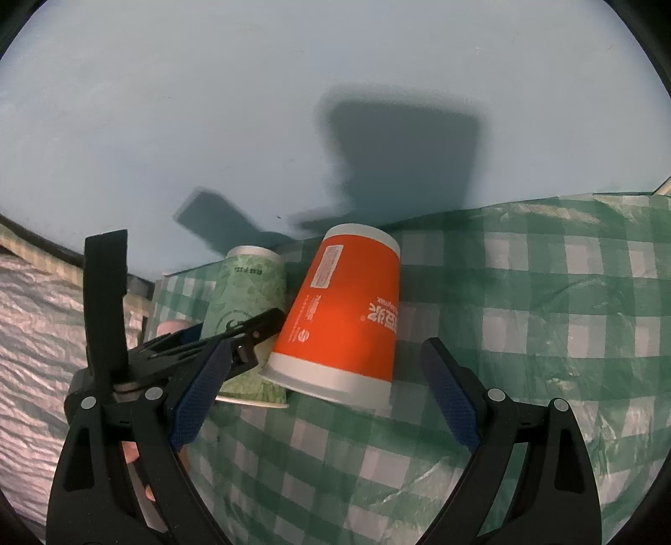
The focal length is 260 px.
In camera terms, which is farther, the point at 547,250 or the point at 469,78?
the point at 547,250

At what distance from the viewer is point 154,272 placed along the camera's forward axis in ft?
1.520

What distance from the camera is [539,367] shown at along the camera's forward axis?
0.118 meters

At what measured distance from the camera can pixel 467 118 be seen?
10.4cm

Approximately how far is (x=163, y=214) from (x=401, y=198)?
235 millimetres

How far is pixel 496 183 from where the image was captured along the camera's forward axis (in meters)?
0.146

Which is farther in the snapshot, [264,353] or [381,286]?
[264,353]

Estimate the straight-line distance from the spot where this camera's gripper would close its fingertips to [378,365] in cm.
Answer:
3.0

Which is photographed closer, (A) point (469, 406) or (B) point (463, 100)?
(A) point (469, 406)

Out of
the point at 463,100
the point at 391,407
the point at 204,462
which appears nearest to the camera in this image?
the point at 463,100

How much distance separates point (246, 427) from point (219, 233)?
0.696 ft

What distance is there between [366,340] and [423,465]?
0.361 feet

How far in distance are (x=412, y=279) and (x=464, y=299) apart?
0.145 ft

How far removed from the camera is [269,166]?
0.533 ft

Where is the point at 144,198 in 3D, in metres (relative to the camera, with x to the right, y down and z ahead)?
(-0.179, -0.073, 0.201)

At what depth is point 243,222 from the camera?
24.1 cm

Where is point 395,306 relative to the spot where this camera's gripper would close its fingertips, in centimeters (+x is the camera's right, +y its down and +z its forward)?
(4.2, -1.6, 2.7)

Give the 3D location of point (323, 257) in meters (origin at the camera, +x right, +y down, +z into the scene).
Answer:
(-0.002, -0.010, 0.162)

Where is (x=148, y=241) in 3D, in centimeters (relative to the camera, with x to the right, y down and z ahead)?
(-25.4, -4.6, 30.5)

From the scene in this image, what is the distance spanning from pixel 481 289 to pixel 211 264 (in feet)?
1.128

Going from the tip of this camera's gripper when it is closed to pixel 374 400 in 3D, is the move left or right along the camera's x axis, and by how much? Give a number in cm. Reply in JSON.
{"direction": "right", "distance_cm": 2.3}

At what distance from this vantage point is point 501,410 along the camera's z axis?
0.190 feet

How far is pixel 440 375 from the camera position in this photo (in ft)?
0.285

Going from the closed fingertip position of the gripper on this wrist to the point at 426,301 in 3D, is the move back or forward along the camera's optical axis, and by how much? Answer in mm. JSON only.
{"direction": "forward", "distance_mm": 50}

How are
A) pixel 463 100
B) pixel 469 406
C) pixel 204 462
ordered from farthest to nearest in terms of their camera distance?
pixel 204 462 > pixel 463 100 > pixel 469 406

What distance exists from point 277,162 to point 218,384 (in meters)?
0.137

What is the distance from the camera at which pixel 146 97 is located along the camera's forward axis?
9.6 centimetres
